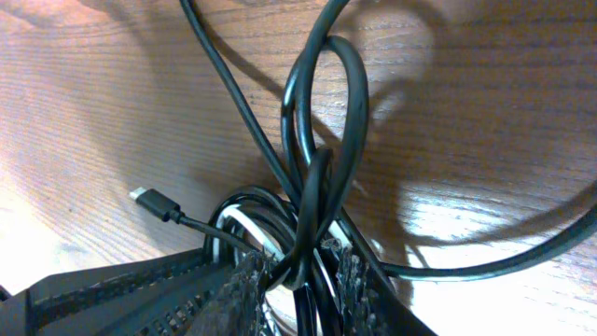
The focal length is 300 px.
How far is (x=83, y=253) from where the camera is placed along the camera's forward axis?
0.27m

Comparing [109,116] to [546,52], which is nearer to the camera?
[546,52]

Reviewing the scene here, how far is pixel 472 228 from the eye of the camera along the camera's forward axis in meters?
0.10

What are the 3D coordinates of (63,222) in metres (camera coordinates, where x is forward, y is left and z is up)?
(0.273, 0.211, -0.051)

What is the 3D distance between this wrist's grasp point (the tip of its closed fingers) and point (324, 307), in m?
0.01

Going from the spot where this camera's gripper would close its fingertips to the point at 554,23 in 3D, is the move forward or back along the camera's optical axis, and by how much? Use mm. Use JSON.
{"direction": "back", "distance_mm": 19}

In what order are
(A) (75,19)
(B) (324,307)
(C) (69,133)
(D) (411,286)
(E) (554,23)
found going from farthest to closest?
1. (C) (69,133)
2. (A) (75,19)
3. (D) (411,286)
4. (B) (324,307)
5. (E) (554,23)

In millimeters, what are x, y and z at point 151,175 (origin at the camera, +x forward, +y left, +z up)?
(181, 87, -5)

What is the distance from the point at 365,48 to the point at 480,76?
3.6cm

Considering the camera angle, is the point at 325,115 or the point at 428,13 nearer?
the point at 428,13

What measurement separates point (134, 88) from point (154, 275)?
3.94 inches

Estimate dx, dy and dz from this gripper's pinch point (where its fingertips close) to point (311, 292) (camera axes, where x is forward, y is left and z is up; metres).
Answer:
(0.008, -0.005, -0.008)

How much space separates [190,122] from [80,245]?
0.20 m

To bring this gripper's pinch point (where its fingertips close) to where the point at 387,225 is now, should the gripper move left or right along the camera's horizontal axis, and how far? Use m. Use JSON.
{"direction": "right", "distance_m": 0.035}

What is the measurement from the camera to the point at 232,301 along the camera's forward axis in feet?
0.22

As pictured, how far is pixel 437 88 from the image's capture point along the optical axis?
0.304 ft

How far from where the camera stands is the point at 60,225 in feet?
0.91

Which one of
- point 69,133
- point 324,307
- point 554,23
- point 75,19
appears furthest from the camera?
point 69,133

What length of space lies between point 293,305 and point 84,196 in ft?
0.63

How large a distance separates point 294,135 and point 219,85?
45 mm

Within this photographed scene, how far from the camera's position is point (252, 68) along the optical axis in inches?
4.88

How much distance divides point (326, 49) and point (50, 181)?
0.907 feet

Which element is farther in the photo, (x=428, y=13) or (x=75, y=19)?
(x=75, y=19)

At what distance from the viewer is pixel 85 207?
24.1cm

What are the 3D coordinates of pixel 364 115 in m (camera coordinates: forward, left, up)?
(0.090, -0.020, 0.015)

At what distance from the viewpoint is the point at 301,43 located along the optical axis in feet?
0.36

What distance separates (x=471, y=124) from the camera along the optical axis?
9.1 centimetres
